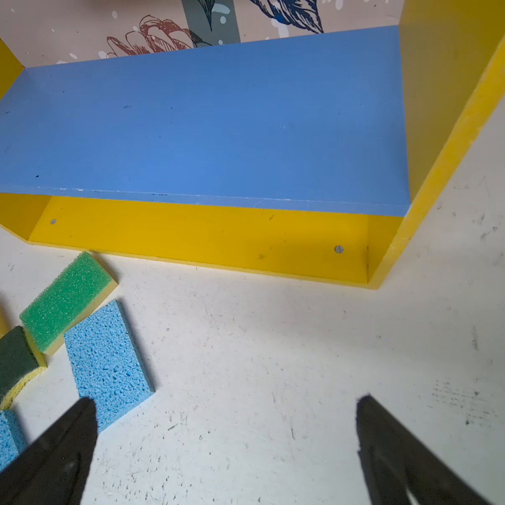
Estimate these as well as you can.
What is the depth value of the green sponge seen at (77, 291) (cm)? 37.0 centimetres
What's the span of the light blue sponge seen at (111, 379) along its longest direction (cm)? 11.9 centimetres
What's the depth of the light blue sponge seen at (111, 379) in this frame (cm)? 31.4 centimetres
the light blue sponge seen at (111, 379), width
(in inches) 3.1 inches
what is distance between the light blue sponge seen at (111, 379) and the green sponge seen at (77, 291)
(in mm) 120 millimetres
